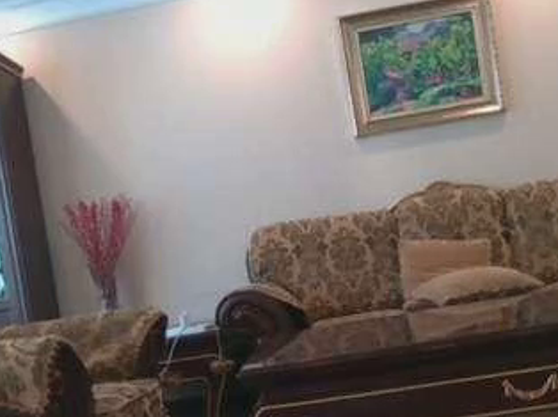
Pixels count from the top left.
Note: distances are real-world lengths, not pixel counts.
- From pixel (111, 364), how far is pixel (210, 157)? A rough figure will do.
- 1.9 m
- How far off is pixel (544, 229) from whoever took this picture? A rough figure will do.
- 3.5 m
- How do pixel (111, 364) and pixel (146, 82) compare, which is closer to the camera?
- pixel (111, 364)
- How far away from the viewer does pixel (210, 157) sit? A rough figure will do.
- 4.0 m
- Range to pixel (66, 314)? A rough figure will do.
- 3.9 m
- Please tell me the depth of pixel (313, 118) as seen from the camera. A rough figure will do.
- 4.0 m
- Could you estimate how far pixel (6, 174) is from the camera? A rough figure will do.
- 3.6 m
